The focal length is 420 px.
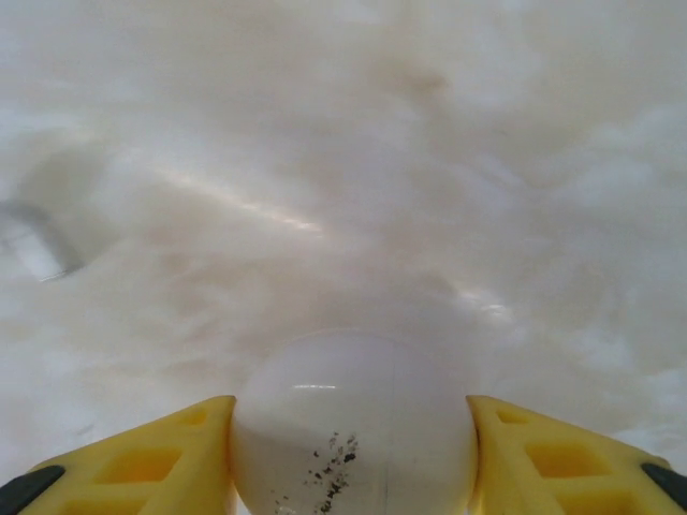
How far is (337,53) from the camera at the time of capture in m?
0.120

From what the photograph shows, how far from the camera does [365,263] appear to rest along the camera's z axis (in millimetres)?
128

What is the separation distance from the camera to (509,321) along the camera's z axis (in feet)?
0.422

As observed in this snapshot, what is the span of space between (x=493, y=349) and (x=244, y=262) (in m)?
0.081

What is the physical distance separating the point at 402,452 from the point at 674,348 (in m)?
0.107

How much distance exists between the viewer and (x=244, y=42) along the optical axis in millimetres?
121

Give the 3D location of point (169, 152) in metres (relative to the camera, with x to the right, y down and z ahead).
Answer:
(-0.052, -0.033, 0.125)

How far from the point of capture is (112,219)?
12.9 centimetres

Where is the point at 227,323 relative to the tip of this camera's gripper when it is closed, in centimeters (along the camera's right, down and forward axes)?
(-3.7, -1.6, 3.8)

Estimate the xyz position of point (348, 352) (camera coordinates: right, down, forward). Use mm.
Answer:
(1, 18, 83)

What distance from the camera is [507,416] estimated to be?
8.0cm

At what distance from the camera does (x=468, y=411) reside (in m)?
0.082

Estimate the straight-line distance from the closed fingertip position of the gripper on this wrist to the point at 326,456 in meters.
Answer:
0.019

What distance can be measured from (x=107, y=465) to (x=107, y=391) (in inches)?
3.25

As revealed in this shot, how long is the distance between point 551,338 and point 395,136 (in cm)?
7.8

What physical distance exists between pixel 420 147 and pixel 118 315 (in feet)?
0.349

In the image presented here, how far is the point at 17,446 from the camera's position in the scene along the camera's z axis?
13.9 cm

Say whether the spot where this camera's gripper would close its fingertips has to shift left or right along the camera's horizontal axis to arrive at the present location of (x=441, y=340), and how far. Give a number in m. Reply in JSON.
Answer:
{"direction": "right", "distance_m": 0.030}

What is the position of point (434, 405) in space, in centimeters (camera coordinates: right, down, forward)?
(1.7, 2.7, 7.9)

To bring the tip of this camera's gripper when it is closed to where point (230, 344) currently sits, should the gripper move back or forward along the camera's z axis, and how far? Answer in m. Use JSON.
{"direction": "forward", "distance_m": 0.039}

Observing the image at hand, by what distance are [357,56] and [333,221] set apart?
48mm

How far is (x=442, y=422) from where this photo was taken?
0.254 feet
